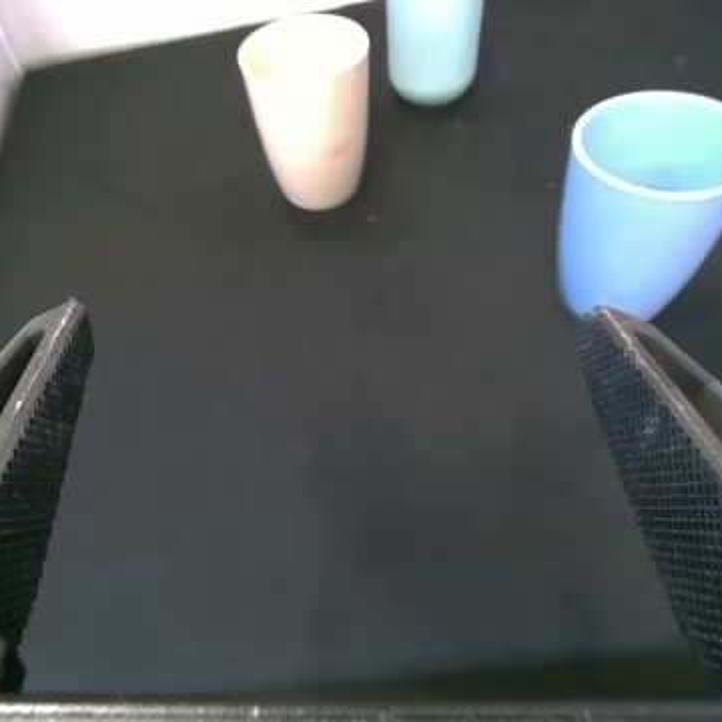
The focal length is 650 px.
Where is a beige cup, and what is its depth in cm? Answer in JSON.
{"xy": [309, 107], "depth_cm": 38.5}
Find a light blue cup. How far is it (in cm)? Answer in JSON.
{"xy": [658, 197], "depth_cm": 27.3}
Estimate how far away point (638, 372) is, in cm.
10.7
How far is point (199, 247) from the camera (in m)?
0.447
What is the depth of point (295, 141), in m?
0.402
